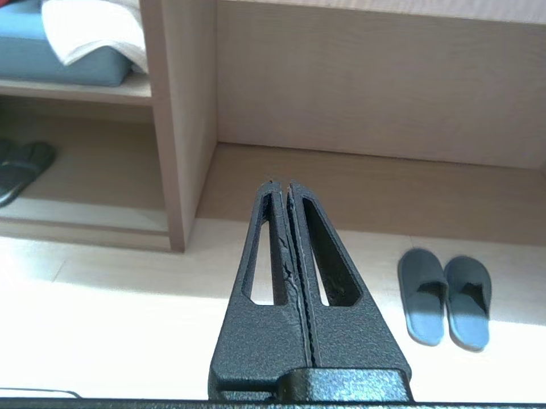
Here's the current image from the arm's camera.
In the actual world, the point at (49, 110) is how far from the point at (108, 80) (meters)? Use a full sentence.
As the crow flies, the point at (49, 110) to the point at (108, 80) is 0.736 m.
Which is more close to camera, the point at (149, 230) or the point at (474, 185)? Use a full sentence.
Comparing how far the point at (149, 230) and the point at (474, 185) are from the camera, the nearer is the point at (149, 230).
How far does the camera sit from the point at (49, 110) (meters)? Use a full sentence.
From the viewpoint of this photo, the point at (49, 110) is 1.227 m away.
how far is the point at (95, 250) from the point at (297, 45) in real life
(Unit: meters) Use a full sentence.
Going straight from the point at (297, 45) to the point at (95, 250) covers 0.817 m.
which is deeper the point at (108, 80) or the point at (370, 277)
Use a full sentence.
In terms of distance to the camera, between the point at (108, 80) and the point at (370, 277) the larger belongs to the point at (370, 277).
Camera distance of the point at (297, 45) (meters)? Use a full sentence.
The range from the camera to the point at (297, 45) is 1.101 m.
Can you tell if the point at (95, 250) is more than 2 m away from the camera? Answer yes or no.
No
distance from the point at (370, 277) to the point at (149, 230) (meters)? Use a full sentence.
As the crow flies, the point at (370, 277) to the point at (149, 230) is 0.563 m.
